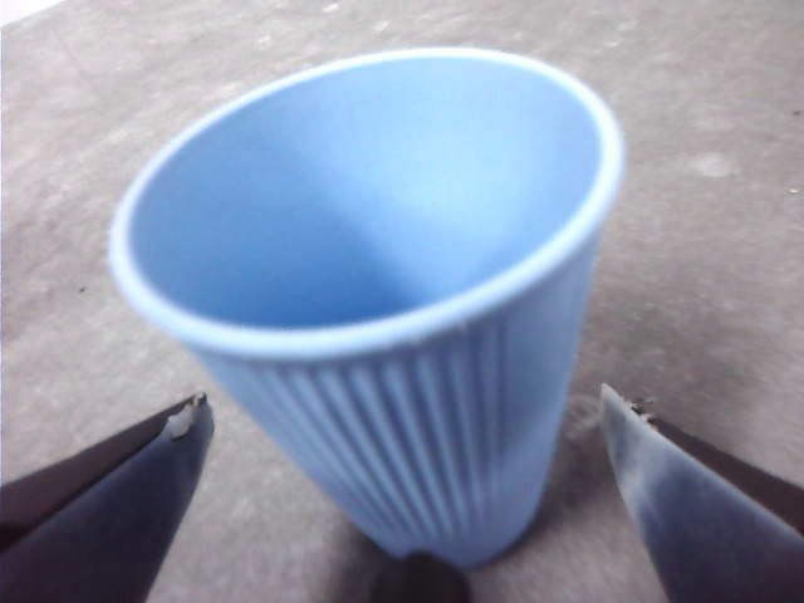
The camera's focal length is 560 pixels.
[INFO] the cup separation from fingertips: 4.3 cm
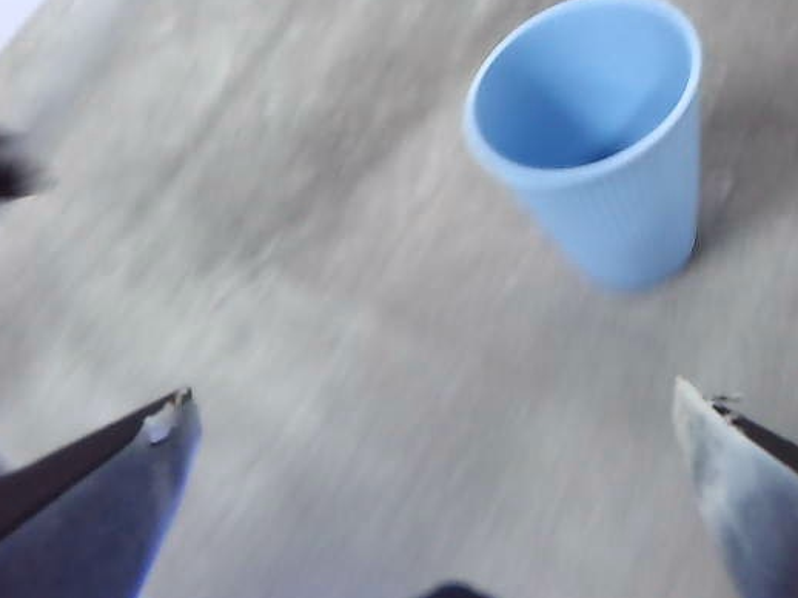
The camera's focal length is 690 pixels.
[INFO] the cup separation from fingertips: 19.6 cm
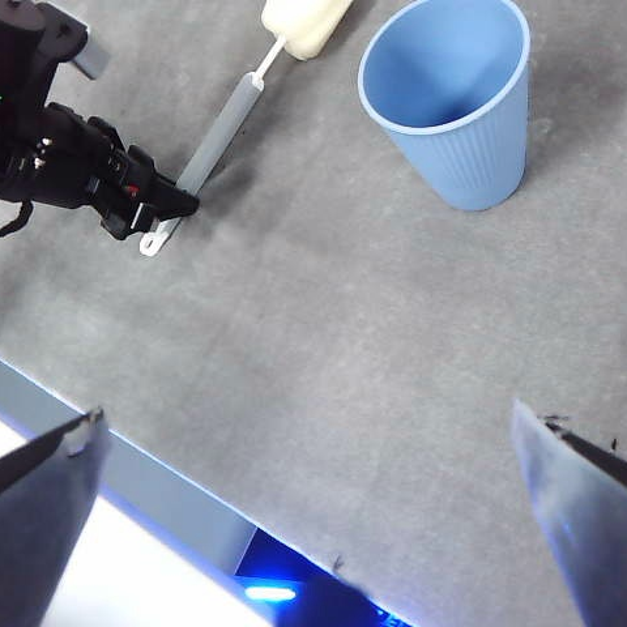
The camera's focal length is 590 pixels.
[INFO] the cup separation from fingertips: 26.8 cm
